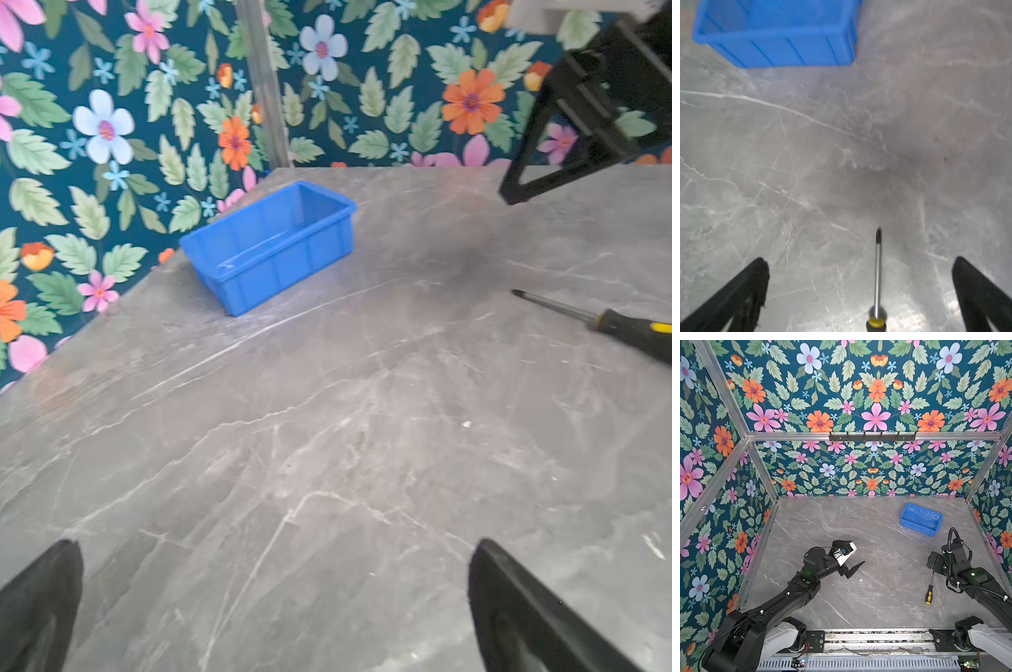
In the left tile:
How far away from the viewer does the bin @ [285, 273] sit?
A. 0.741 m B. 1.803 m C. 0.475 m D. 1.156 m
C

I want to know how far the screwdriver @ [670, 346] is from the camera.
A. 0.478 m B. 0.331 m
B

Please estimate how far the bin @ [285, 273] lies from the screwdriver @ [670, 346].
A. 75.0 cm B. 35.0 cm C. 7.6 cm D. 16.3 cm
B

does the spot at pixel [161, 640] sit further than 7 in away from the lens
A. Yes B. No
A

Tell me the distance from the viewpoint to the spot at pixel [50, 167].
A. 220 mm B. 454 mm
B

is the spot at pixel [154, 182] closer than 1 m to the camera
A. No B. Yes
B

